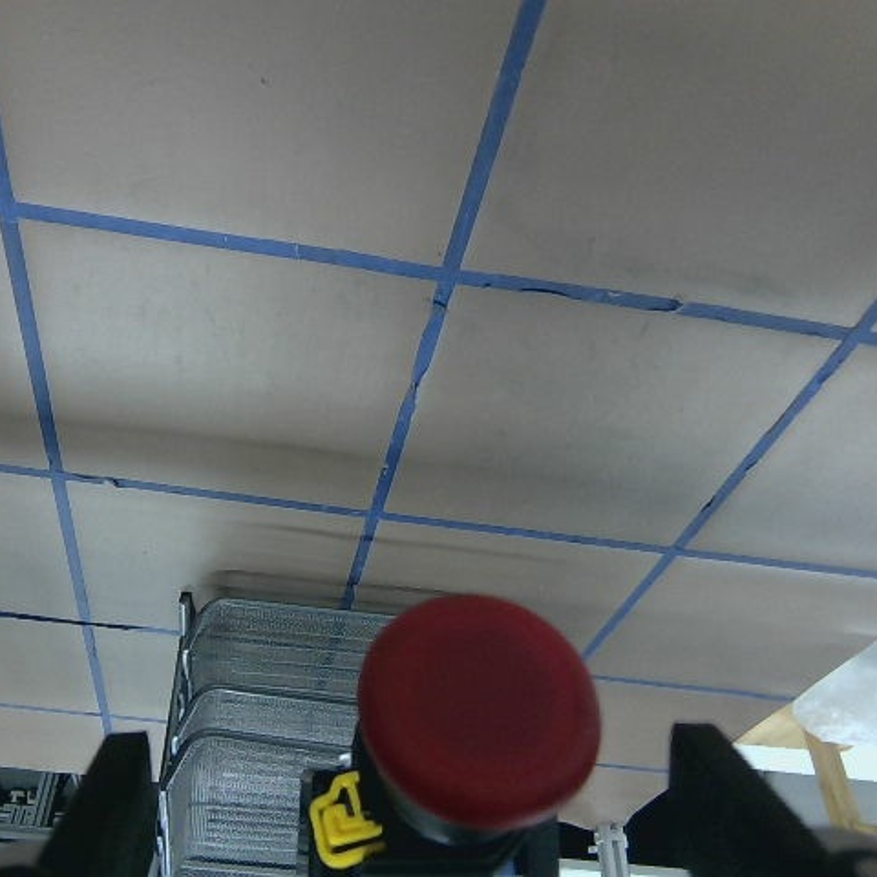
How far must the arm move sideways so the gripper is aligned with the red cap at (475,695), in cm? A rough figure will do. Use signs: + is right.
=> +1
